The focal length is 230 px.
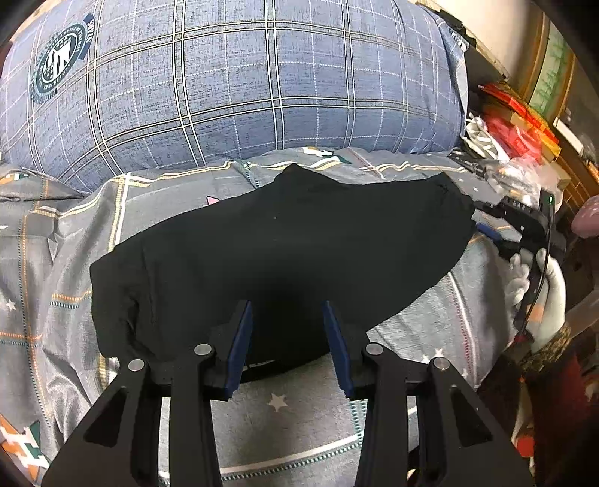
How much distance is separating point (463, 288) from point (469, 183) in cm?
35.7

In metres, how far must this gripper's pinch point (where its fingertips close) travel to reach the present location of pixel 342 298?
0.094

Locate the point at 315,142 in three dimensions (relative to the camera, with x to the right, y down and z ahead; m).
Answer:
(0.049, -0.211, 0.436)

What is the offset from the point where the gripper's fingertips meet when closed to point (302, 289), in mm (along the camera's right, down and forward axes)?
(11, 3, 74)

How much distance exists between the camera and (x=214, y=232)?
0.700 feet

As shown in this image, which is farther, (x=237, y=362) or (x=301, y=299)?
(x=301, y=299)

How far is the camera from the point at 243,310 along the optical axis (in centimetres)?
10.7

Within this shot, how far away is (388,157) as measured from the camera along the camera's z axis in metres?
0.441

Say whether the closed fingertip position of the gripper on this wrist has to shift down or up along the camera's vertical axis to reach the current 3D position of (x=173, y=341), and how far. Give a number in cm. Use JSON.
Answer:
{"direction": "down", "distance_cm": 4.5}

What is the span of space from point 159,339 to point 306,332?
0.426ft

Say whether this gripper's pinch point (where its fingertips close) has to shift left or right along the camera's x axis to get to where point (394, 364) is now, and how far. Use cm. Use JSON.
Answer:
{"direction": "right", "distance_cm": 3.6}

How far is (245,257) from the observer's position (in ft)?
0.675

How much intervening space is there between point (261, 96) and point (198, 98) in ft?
0.352

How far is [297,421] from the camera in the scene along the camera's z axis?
0.160m

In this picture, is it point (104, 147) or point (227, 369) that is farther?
point (104, 147)

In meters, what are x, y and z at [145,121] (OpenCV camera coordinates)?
(-0.236, -0.204, 0.281)

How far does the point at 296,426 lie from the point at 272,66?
49.0 centimetres

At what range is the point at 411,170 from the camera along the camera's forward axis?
0.409m

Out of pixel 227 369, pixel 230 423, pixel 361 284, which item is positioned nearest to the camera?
pixel 227 369

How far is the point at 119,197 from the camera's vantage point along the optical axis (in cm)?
28.6

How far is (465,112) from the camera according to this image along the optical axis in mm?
491

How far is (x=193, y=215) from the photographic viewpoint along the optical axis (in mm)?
224

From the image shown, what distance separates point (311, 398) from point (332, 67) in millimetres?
507

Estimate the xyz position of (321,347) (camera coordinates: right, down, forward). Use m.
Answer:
(0.027, 0.091, 0.193)

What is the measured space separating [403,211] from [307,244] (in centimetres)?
16.1

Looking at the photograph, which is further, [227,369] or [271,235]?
[271,235]

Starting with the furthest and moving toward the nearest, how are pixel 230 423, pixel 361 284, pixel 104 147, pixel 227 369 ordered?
1. pixel 104 147
2. pixel 361 284
3. pixel 230 423
4. pixel 227 369
